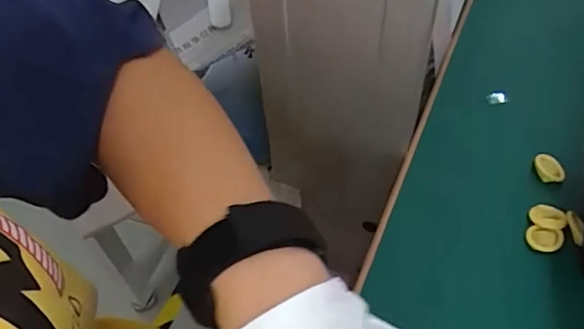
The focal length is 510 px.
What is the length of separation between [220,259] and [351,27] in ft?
0.624

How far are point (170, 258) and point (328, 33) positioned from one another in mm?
854

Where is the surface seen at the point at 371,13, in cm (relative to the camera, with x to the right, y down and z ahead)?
(4.8, -9.1, 31.4)

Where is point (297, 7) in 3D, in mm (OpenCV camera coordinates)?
(3, -101, 333)

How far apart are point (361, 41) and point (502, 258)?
158mm

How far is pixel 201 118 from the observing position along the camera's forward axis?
26.1cm

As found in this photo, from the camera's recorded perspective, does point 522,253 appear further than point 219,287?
Yes

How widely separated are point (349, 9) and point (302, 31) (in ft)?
0.127

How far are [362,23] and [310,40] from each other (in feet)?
0.130

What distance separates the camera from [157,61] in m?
0.280

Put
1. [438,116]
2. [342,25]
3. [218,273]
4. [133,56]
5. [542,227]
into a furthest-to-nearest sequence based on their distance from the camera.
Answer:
[438,116], [342,25], [542,227], [133,56], [218,273]

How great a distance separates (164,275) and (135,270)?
5.72 inches

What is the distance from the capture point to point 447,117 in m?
0.399

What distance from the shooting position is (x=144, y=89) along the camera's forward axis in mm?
257

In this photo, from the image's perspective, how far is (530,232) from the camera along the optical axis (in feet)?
0.982

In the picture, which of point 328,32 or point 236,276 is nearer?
point 236,276

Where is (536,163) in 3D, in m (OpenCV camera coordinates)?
(0.154, -0.001, 0.328)

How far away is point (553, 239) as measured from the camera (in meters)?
0.295

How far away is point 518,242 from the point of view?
11.87 inches

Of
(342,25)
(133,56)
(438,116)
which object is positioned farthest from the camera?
(438,116)

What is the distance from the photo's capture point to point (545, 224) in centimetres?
30.0

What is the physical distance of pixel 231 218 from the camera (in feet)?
0.679

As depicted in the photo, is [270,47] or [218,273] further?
[270,47]
